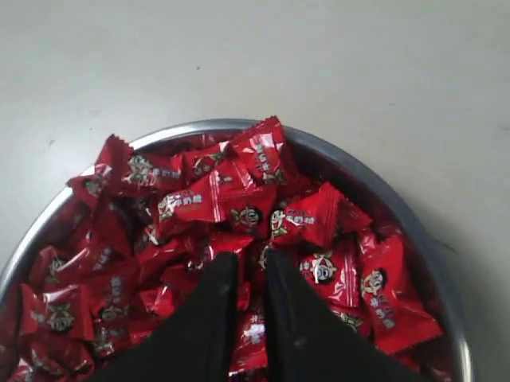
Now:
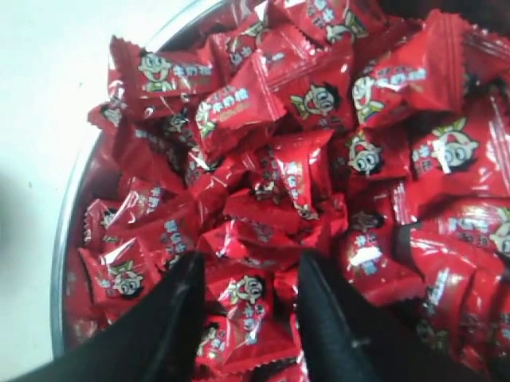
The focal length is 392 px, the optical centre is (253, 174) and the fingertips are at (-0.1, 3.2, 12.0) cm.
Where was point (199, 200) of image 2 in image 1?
[143, 266]
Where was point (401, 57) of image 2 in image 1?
[302, 205]
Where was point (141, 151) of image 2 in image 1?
[110, 220]
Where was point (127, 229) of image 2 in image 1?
[74, 276]
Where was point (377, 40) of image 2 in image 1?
[291, 188]
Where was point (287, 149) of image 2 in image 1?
[218, 242]
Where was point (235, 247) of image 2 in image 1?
[163, 307]
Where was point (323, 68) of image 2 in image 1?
[256, 198]
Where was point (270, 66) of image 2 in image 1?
[221, 184]
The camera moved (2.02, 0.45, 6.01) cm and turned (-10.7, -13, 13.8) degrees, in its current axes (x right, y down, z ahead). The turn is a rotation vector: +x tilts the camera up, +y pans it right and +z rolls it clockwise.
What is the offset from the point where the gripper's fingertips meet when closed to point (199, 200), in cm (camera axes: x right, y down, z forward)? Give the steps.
Match in image 1: (143, 266)
Lens distortion: small
Corrected for the turn = (143, 266) rotated by (10.7, 13, -13.8) degrees = (251, 202)
Shift in x = 251 - 199 = 52 px
Pixels from centre = 251 - 253 = -2 px
Depth = (focal length * move right - pixels from centre * move ahead) / shift = (392 * 2.02 - (-2) * 6.01) / 52 = (791.84 - (-12.02)) / 52 = 803.86 / 52 = 15.5 cm
Right of the camera = (x - centre x) * depth / focal length = (199 - 253) * 15.5 / 392 = -2.1 cm
Down from the camera = (y - centre y) * depth / focal length = (200 - 174) * 15.5 / 392 = 1.0 cm
From the fingertips = (right, down, depth) - fingertips = (-2.1, 1.0, 15.5) - (-0.1, 3.2, 12.0) = (-2.0, -2.2, 3.5) cm
Is that point where the fingertips would close? no
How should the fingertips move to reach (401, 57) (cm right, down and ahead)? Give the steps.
Match in image 1: (302, 205)
Lens distortion: small
Corrected for the turn = (302, 205) rotated by (10.7, 13, -13.8) degrees = (394, 107)
Shift in y = 107 - 57 = 50 px
Pixels from centre = 107 - 174 = -67 px
Depth = (focal length * move down - pixels from centre * move ahead) / shift = (392 * 0.45 - (-67) * 6.01) / 50 = (176.4 - (-402.67)) / 50 = 579.07 / 50 = 11.6 cm
Right of the camera = (x - centre x) * depth / focal length = (401 - 253) * 11.6 / 392 = 4.4 cm
Down from the camera = (y - centre y) * depth / focal length = (57 - 174) * 11.6 / 392 = -3.5 cm
From the fingertips = (right, down, depth) - fingertips = (4.4, -3.5, 11.6) - (-0.1, 3.2, 12.0) = (4.5, -6.7, -0.4) cm
Is that point where the fingertips would close? no
